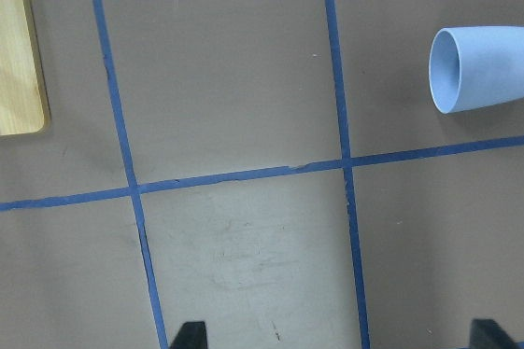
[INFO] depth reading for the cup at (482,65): 0.39 meters
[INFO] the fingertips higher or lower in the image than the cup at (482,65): Lower
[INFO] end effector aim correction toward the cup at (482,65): Right 0.14 meters, then up 0.13 meters
